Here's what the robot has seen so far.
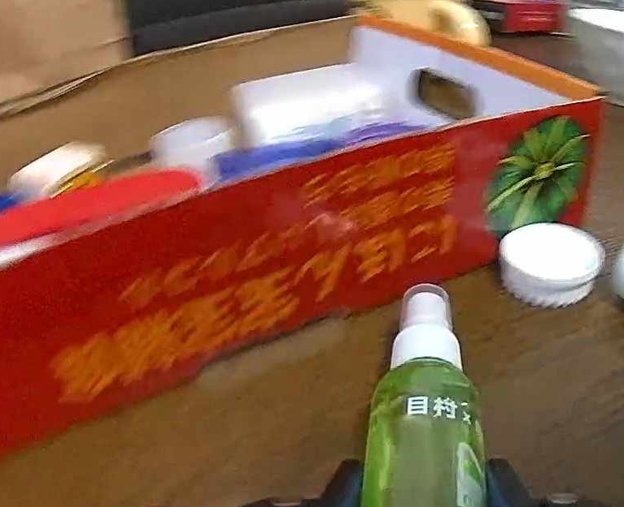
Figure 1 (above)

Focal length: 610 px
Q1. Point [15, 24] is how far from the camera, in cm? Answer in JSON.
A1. {"value_cm": 51.0}

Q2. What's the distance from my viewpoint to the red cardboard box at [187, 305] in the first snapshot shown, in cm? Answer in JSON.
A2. {"value_cm": 19.0}

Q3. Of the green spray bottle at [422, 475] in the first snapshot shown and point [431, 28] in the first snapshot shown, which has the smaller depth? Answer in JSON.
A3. {"value": "green spray bottle at [422, 475] in the first snapshot shown"}

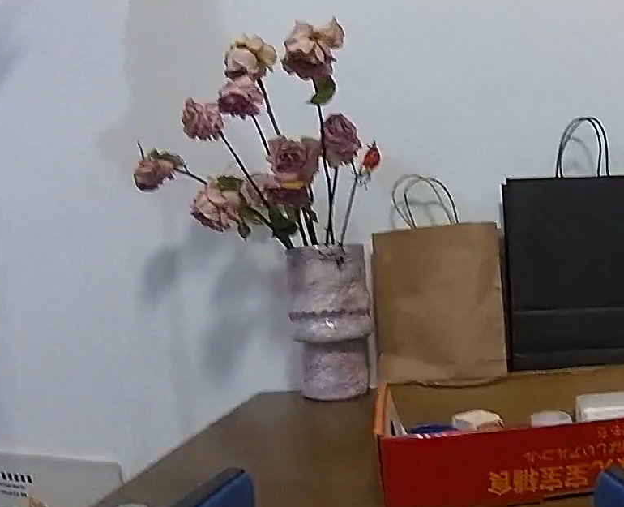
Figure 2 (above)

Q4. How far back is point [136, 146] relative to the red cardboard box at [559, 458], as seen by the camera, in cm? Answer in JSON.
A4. {"value_cm": 70.3}

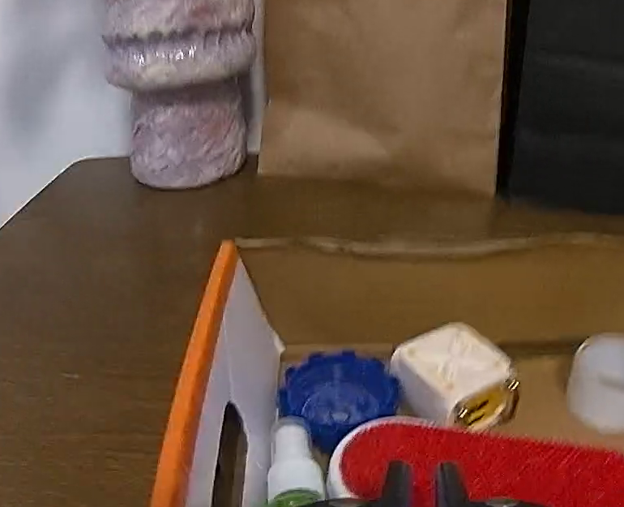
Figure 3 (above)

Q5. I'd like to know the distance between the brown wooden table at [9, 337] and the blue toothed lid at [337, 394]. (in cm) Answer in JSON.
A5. {"value_cm": 22.2}

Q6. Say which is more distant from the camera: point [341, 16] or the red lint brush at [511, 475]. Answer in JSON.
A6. {"value": "point [341, 16]"}

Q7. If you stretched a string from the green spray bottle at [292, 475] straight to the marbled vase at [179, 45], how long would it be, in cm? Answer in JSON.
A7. {"value_cm": 34.9}

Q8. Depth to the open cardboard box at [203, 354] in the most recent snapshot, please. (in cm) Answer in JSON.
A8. {"value_cm": 20.9}

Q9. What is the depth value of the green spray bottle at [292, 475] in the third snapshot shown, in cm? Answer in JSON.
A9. {"value_cm": 21.4}

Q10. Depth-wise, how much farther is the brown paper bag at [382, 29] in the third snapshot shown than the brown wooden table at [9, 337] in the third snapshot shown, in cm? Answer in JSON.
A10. {"value_cm": 12.0}

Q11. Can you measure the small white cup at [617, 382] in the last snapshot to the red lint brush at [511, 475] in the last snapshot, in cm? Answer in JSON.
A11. {"value_cm": 8.5}

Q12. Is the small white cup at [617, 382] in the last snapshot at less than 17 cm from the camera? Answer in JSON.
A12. {"value": false}

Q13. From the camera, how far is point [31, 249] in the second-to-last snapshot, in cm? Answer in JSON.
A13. {"value_cm": 120.9}

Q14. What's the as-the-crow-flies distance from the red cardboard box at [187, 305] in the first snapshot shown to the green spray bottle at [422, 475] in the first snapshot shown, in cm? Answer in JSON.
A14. {"value_cm": 9.9}

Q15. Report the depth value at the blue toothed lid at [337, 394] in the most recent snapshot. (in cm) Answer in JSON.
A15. {"value_cm": 25.6}

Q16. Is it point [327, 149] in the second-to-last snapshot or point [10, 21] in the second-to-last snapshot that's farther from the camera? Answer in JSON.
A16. {"value": "point [10, 21] in the second-to-last snapshot"}

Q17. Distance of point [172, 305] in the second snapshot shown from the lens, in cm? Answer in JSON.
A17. {"value_cm": 111.3}

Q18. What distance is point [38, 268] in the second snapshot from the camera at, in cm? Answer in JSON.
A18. {"value_cm": 120.3}

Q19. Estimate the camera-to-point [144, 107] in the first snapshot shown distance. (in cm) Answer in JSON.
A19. {"value_cm": 37.1}

